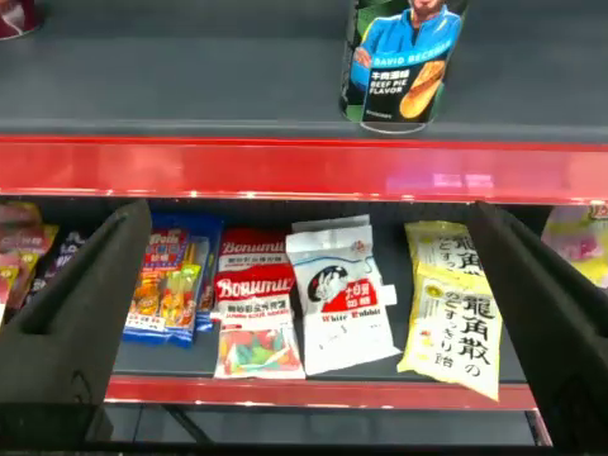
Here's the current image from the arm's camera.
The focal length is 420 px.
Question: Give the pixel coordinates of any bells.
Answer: I'd need a view that shows the bells, and this one doesn't.

Question: Give the depth of the dark can @ 404,63 relative to the camera. Tell me briefly.
Answer: Approximately 23.9 cm.

